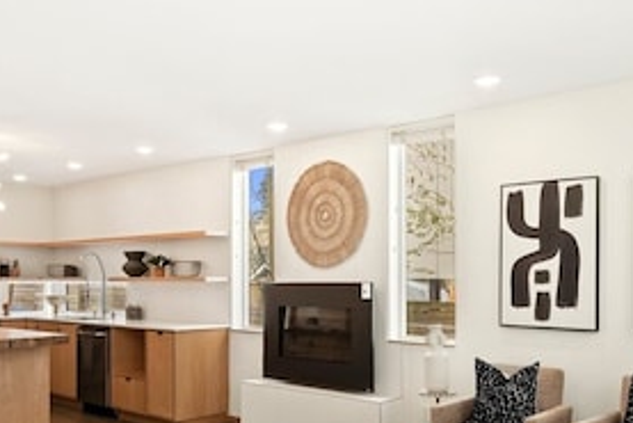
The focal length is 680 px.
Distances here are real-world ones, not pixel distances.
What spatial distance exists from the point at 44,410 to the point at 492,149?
12.5ft

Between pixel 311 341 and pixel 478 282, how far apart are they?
1659 mm

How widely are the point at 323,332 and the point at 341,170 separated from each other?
1.39 metres

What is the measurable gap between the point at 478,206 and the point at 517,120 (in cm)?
65

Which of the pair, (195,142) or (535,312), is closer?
(535,312)

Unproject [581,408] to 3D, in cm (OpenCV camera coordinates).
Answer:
(173, 129, 427)

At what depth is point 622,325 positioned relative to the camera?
164 inches

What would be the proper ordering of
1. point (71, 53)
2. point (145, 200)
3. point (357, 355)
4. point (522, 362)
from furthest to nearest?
point (145, 200)
point (357, 355)
point (522, 362)
point (71, 53)

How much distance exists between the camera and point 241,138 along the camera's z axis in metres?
6.09

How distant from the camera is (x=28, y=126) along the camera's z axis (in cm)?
564

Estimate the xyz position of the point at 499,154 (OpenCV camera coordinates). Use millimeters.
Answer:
(1299, -385, 4864)

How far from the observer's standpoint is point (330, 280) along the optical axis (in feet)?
19.2

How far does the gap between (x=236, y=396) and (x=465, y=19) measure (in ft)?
14.7

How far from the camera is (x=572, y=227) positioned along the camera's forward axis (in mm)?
4442

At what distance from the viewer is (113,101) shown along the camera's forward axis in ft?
16.1

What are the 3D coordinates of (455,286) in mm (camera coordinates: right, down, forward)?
(1050, 580, 5044)

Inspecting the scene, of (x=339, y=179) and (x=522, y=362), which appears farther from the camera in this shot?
(x=339, y=179)

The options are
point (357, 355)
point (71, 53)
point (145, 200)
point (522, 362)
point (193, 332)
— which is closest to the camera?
point (71, 53)

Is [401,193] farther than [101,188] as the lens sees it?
No

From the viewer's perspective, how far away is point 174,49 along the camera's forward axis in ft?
12.5

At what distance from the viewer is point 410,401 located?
205 inches

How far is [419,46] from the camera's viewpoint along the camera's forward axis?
12.3 ft

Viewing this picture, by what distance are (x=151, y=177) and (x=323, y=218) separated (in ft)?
8.73
